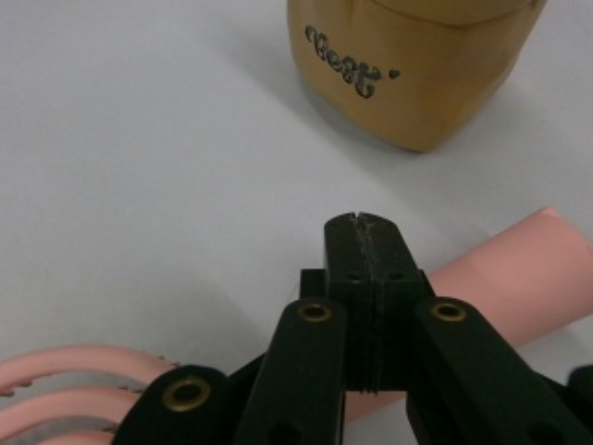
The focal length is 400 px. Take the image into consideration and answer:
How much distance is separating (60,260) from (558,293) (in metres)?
0.158

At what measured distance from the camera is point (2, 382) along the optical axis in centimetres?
9.5

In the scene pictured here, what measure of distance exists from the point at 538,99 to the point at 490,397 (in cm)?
14.9

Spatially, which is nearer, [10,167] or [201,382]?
[201,382]

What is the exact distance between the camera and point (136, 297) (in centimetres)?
13.6

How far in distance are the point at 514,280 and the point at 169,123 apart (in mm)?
136

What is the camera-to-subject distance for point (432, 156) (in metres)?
0.148

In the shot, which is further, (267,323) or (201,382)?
(267,323)

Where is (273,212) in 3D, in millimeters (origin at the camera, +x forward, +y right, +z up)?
(144, -8, 4)

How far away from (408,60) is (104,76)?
13.3cm

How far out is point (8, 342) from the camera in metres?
0.134

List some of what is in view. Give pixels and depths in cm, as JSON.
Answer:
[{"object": "cup", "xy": [414, 63], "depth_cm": 11.0}, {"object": "brush handle", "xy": [525, 269], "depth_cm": 10.8}]

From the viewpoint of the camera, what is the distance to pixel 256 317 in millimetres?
130

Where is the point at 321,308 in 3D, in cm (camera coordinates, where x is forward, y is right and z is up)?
(7.2, 0.5, -1.5)

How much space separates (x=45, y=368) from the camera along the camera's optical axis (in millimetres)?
97

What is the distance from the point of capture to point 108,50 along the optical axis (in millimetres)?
183

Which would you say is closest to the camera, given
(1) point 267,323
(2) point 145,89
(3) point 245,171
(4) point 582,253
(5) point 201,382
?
(5) point 201,382

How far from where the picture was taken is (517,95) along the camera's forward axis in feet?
0.513
